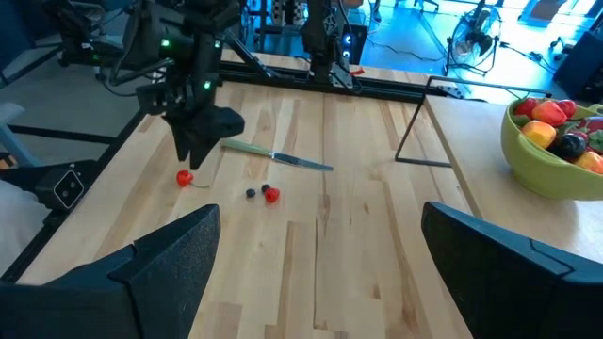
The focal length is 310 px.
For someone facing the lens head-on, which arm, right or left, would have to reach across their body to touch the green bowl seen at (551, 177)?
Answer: Right.
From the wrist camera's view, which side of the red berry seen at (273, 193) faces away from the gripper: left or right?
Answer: Left.
